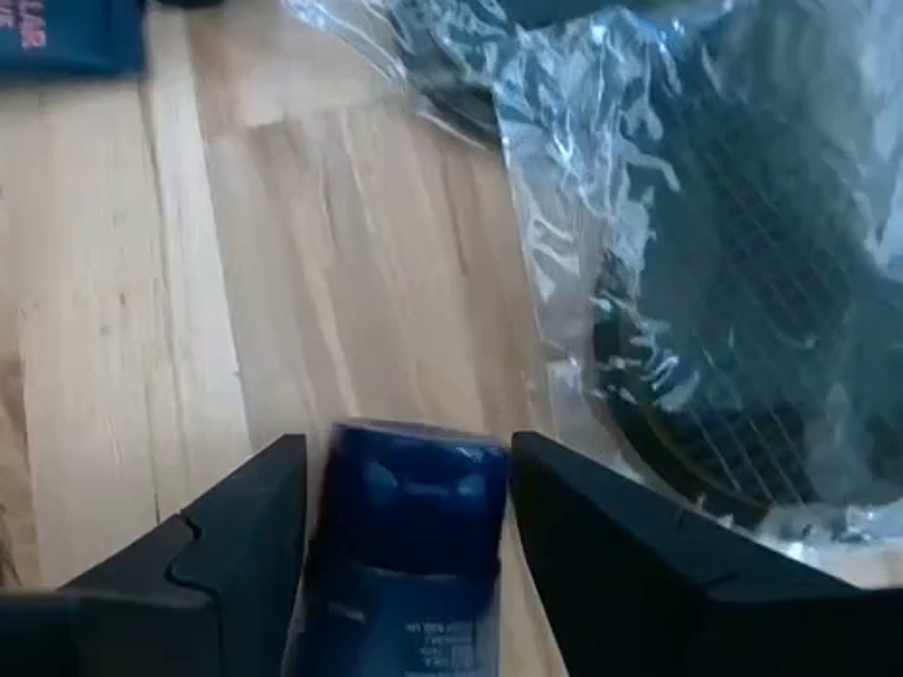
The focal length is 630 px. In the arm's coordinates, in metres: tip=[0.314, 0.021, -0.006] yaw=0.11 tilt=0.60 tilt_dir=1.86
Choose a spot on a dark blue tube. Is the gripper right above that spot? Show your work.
Dark blue tube: at (406, 541)
Going straight down, the gripper lands at: (421, 453)
Gap right in the image ≈ -0.002 m
Gap up in the image ≈ -0.013 m
Image right, in the arm's axes = (cos(yaw), sin(yaw)) = (cos(0.11), sin(0.11)) = (0.994, 0.110)
Image up, in the arm's axes = (-sin(yaw), cos(yaw)) = (-0.110, 0.994)
Move = gap right × image right + gap up × image up = -0.002 × (0.994, 0.110) + (-0.013) × (-0.110, 0.994) = (-0.001, -0.013) m
Goal = tip + move = (0.314, 0.021) + (-0.001, -0.013) = (0.313, 0.008) m
Length of the move = √((-0.001)² + (-0.013)²) = 0.013 m
Lined up (within 0.02 m)? 0.013 < 0.02, so yes
